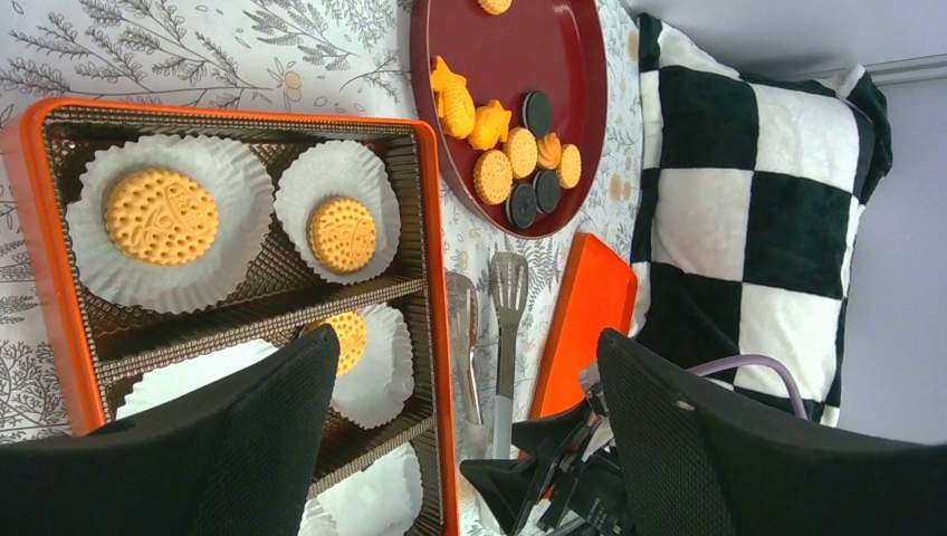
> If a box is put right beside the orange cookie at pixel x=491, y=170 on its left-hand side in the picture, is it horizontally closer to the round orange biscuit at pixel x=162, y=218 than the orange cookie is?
yes
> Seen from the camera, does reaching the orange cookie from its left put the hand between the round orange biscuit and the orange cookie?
yes
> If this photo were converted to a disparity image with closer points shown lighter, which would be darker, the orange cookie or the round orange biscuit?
the orange cookie
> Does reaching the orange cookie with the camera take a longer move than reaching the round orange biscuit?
yes
